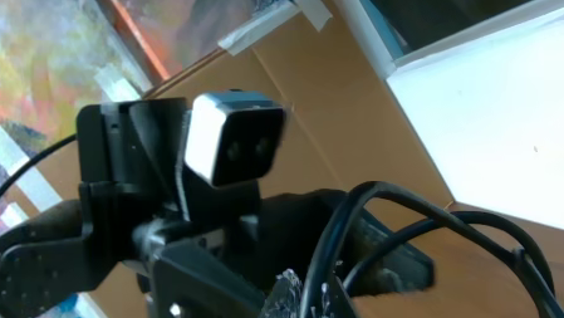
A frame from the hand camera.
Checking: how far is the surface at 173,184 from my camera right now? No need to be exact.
255 mm
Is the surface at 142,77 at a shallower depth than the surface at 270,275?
no
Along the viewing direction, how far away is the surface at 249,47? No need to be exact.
907 mm
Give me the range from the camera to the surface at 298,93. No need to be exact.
926 mm
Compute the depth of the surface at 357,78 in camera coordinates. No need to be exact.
944 mm
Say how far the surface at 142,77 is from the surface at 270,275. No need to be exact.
756 mm
